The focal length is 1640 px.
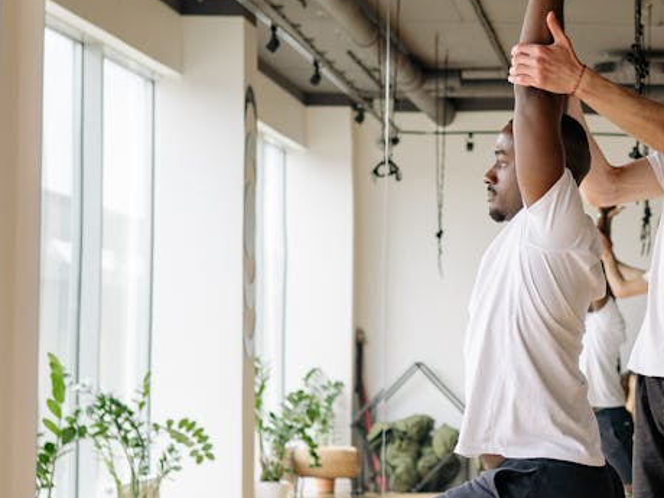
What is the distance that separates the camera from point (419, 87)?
459 inches

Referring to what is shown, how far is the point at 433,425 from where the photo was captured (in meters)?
11.9

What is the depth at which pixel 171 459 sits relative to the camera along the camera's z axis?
9.75 m

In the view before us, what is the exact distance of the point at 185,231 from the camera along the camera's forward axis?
10.0m

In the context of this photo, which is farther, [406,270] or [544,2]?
[406,270]

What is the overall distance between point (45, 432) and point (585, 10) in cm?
453

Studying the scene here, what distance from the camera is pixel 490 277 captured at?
2.91 metres

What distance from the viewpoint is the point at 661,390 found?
3.26m

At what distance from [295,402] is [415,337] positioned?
117 cm

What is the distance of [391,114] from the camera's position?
1201cm

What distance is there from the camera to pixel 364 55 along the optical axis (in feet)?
35.6

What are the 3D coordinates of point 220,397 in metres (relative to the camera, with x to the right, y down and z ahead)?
(-0.68, 0.90, 9.94)

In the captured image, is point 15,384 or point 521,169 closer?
point 521,169

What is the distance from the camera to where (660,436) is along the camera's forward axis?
327 cm

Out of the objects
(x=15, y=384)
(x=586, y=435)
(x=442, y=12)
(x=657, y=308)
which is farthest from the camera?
(x=442, y=12)

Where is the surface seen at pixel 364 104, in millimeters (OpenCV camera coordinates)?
(241, -1069, 12167)

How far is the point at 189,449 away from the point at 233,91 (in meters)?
2.19

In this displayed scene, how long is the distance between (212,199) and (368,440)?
2.38 m

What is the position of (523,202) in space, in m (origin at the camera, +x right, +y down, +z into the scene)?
(0.34, -0.08, 2.95)

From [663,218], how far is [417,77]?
8269mm

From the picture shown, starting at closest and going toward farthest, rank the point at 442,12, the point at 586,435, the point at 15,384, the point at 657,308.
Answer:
the point at 586,435 < the point at 657,308 < the point at 15,384 < the point at 442,12

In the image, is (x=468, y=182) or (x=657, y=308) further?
(x=468, y=182)

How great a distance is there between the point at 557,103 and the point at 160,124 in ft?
23.9
